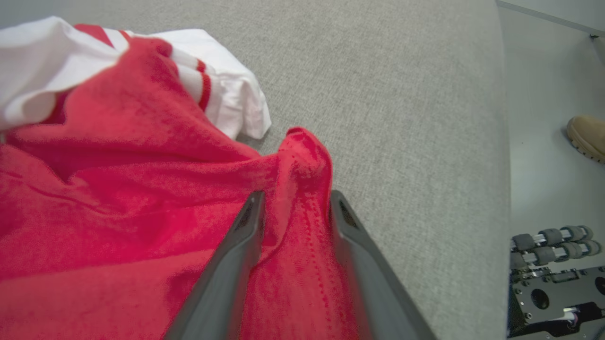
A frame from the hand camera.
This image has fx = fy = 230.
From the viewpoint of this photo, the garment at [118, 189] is 10 cm away.
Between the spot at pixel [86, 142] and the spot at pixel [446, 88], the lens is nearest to the spot at pixel [86, 142].
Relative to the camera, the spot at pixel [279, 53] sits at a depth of 16 cm.
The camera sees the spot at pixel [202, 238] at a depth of 10 cm.
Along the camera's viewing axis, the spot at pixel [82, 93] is 9 cm out.
